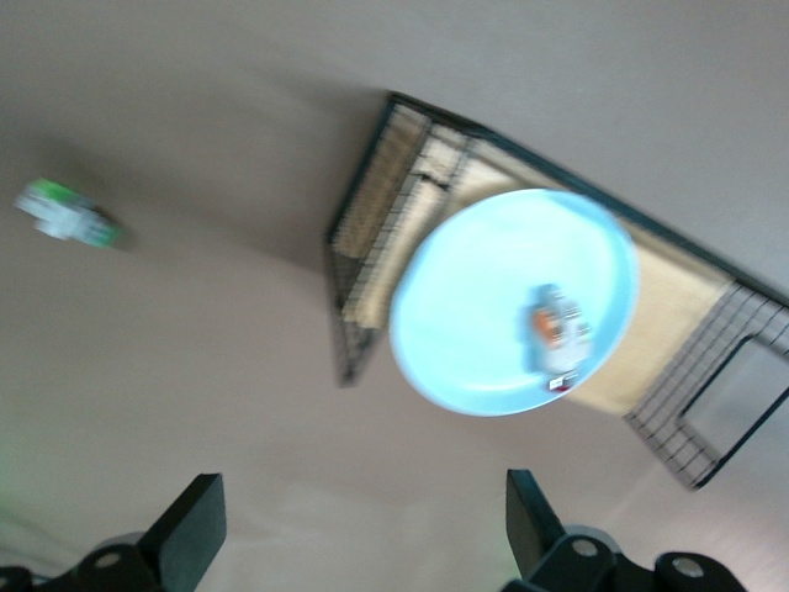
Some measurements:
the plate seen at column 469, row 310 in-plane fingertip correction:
0.062 meters right, 0.039 meters up
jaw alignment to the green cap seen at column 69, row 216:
0.270 meters left, 0.113 meters up
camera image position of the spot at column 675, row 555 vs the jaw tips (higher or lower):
lower
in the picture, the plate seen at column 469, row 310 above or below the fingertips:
above
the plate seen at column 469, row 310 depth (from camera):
0.355 meters
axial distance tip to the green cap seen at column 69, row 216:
0.249 meters
